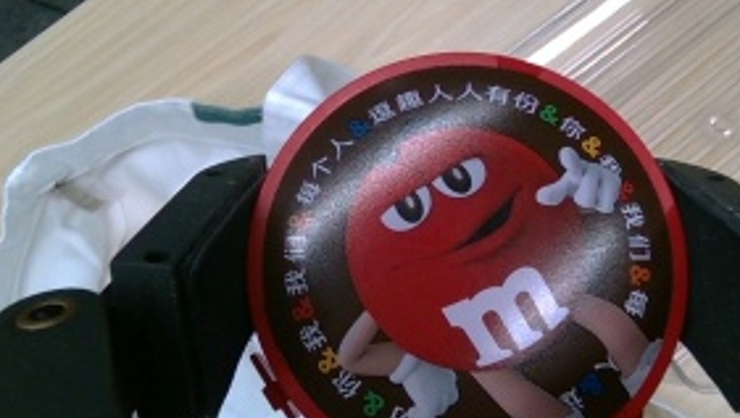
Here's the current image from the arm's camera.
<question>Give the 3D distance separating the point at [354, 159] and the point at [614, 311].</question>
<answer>Straight line: 4.3 cm.</answer>
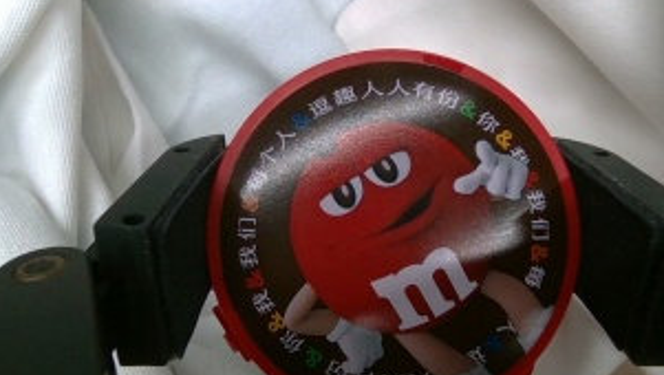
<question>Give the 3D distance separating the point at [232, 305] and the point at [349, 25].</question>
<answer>Straight line: 11.6 cm.</answer>
